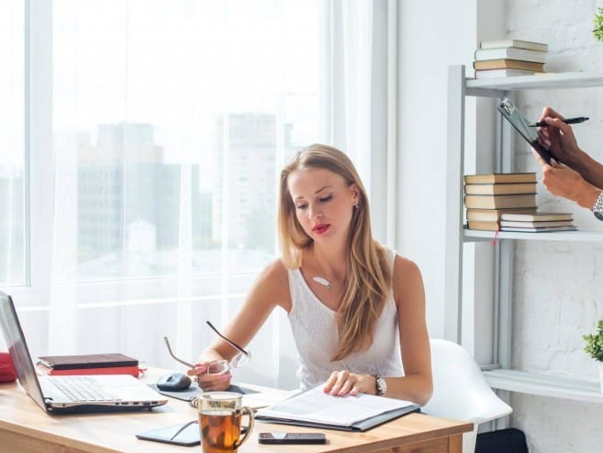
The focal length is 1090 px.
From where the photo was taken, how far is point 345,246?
2591mm

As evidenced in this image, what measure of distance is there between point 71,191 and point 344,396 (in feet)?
4.22

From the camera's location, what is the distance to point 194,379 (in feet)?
7.54

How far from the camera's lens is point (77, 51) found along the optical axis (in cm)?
304

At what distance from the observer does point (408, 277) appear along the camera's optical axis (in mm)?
2550

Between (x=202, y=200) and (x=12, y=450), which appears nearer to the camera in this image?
(x=12, y=450)

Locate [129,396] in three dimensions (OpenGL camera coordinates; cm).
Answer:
(-32, -32, -206)

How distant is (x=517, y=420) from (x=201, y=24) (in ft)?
5.49

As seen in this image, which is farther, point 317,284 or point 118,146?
point 118,146

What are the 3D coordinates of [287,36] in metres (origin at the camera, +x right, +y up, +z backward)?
(-0.04, 0.62, -3.55)

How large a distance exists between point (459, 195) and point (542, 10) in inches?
28.8

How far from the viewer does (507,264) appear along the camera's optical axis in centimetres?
363

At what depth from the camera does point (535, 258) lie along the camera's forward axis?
361cm

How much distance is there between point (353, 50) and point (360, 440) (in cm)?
218

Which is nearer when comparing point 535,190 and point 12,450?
point 12,450

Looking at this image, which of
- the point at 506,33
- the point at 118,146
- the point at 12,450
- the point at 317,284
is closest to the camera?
the point at 12,450

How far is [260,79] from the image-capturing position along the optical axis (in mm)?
3473

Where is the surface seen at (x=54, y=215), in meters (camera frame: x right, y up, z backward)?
(-0.68, 0.03, -3.01)

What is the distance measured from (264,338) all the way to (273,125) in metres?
0.69

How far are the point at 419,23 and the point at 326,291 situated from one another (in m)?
1.52

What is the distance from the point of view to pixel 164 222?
127 inches

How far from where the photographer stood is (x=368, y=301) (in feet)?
8.17

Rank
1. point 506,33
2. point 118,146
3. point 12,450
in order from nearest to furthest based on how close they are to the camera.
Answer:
point 12,450 < point 118,146 < point 506,33
